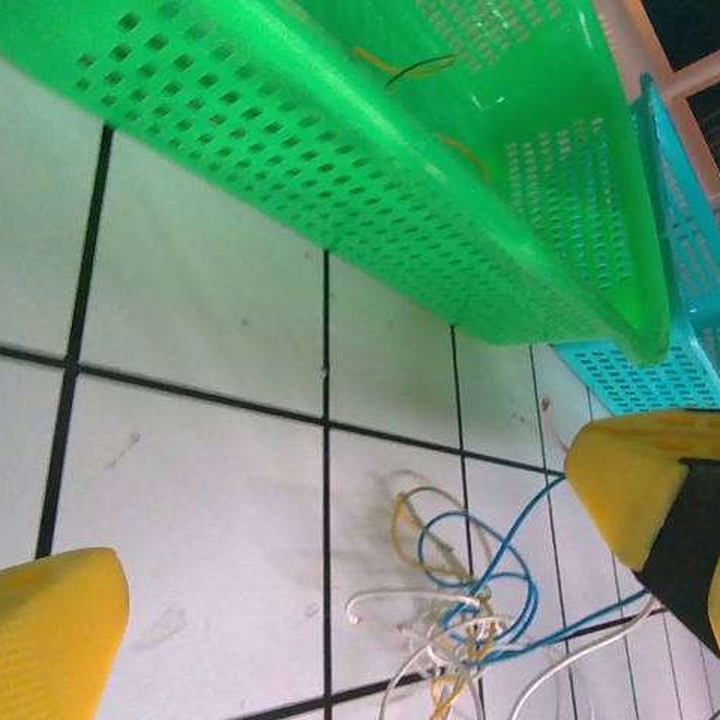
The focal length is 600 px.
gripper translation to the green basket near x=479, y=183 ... Right: 1.8 cm; up: 4.3 cm; forward: 10.7 cm.
